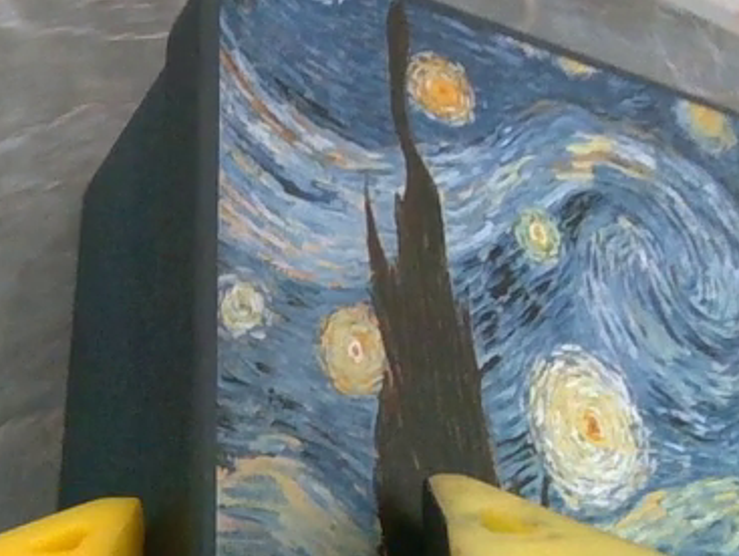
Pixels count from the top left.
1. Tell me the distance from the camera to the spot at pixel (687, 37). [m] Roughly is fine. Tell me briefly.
0.33 metres or so.
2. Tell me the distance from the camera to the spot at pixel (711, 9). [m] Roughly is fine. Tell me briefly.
0.36 metres or so.
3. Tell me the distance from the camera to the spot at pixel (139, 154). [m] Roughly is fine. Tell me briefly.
0.12 metres or so.
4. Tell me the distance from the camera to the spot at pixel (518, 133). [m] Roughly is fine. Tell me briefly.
0.13 metres or so.
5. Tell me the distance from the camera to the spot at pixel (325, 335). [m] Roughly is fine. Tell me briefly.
0.10 metres or so.
